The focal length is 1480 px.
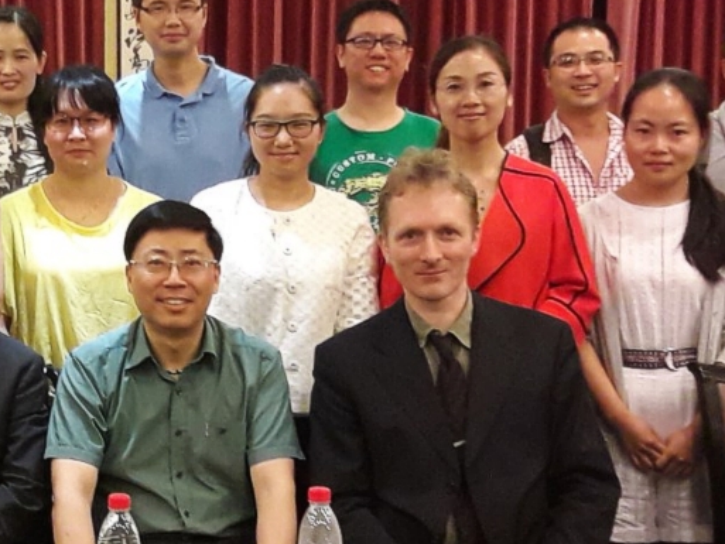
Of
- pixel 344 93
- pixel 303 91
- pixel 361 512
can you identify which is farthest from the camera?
pixel 344 93

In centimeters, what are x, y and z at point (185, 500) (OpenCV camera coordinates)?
(-29, 38, 244)

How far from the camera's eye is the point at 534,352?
2494mm

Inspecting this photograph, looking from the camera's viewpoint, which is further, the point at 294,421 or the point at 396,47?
the point at 396,47

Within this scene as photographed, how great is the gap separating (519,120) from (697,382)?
119 inches

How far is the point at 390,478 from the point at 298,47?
3.32 metres

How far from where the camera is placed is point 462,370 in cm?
249

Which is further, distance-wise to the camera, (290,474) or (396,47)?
(396,47)

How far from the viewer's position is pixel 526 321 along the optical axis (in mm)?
2522

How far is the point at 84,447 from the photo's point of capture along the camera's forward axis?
2398mm

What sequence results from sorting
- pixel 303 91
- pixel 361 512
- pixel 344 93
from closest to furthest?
pixel 361 512, pixel 303 91, pixel 344 93

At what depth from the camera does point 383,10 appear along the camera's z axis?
134 inches

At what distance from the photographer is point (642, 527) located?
2.93 meters

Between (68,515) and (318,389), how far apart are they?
0.46m

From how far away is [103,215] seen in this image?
9.61 ft

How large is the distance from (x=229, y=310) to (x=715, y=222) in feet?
3.05

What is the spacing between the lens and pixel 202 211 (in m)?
2.61

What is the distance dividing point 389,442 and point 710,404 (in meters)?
0.64

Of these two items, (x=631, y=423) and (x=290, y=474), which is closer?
(x=290, y=474)

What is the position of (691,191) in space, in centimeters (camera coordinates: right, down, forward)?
(62, -15, 299)

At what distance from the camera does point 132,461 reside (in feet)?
8.00

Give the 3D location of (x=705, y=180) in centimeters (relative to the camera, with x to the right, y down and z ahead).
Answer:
(65, -18, 301)

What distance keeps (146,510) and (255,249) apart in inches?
24.1
